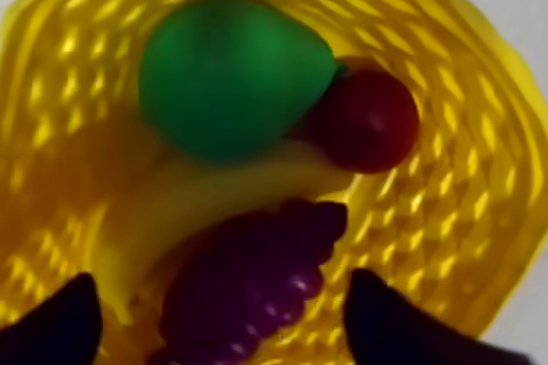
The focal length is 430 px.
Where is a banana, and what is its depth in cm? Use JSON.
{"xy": [188, 209], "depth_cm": 18.1}
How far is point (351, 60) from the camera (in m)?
0.177
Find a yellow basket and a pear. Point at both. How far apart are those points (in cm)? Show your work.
Yellow basket: pixel (493, 203), depth ≈ 15.4 cm
Pear: pixel (232, 75), depth ≈ 14.3 cm
Gap across the image ≈ 11.5 cm
Depth gap = 15.4 − 14.3 = 1.1 cm
Distance = √(gap across the image² + depth gap²) = √(11.5² + 1.1²) = 11.6 cm
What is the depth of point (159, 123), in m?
0.159
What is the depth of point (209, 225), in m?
0.183
